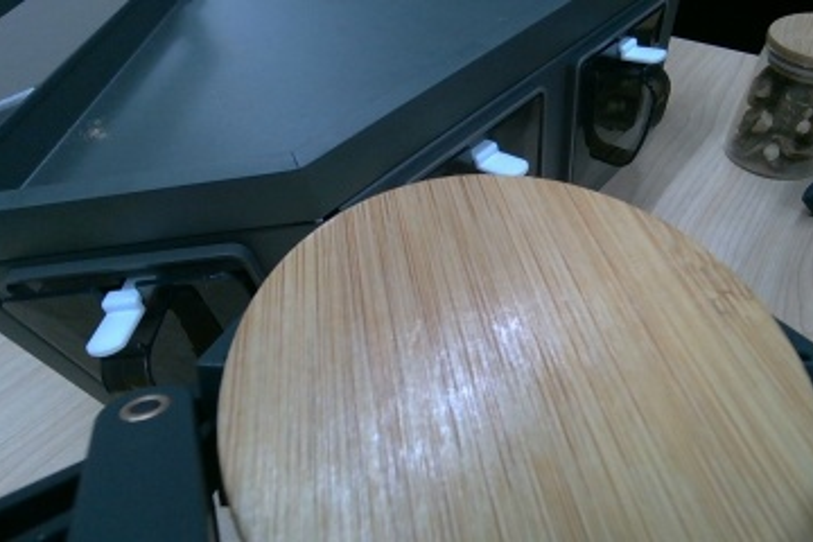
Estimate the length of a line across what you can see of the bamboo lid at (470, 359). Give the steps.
Real size ≈ 8.2 cm
Edges: (229, 359), (798, 359)
Size in pixels = 798 - 229 = 569 px
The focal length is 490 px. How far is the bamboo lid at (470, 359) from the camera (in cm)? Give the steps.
Depth = focal length · real size / size in pixels = 490 · 8.2 / 569 = 7.1 cm
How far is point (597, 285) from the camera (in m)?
0.079
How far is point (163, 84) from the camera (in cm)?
24.2
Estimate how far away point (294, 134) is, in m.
0.205
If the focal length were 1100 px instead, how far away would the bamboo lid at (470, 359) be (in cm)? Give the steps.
Depth = focal length · real size / size in pixels = 1100 · 8.2 / 569 = 15.9 cm
